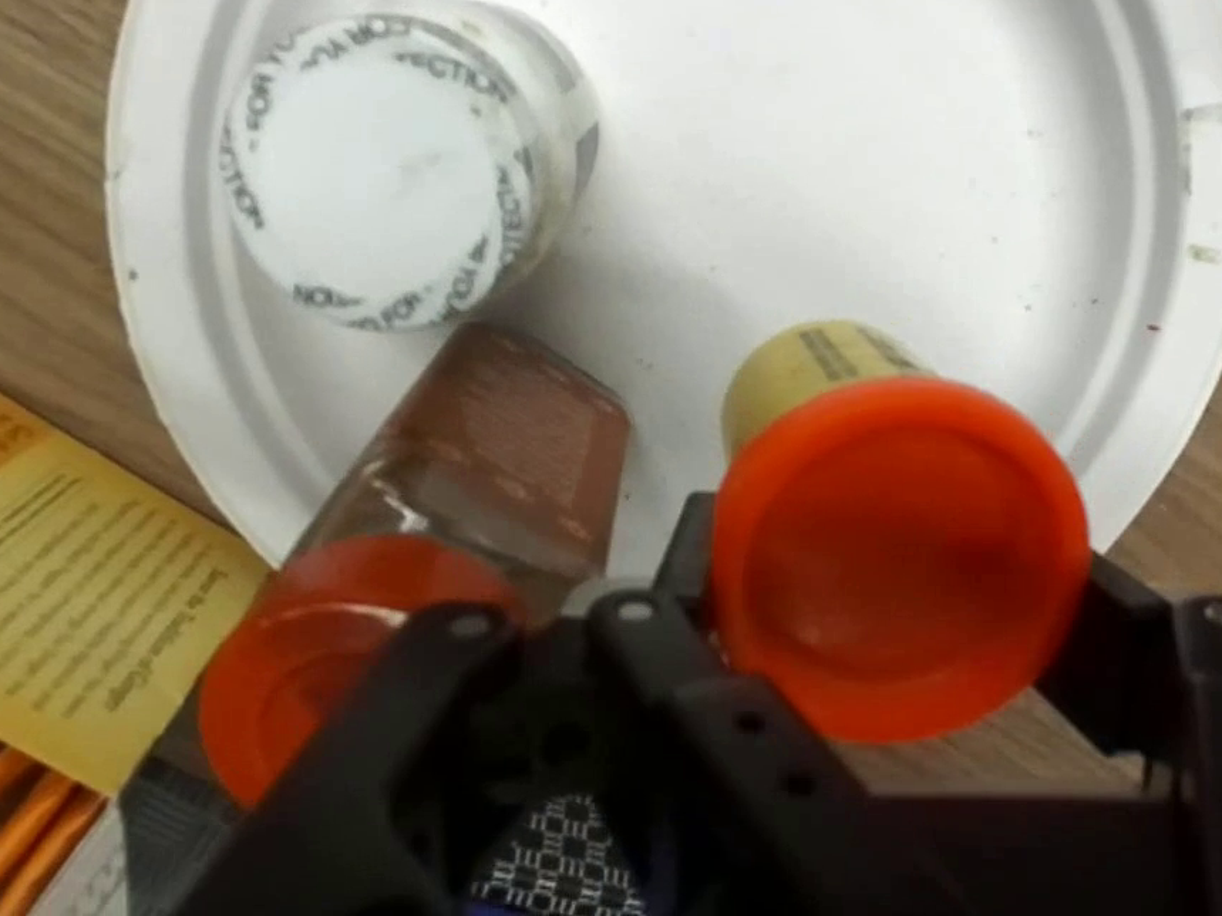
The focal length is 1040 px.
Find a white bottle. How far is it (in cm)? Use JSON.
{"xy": [379, 177], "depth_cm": 13.1}
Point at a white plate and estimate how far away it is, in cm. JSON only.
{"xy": [835, 147], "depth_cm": 21.3}
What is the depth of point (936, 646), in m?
0.144
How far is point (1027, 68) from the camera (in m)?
0.206
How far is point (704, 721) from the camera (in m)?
0.095
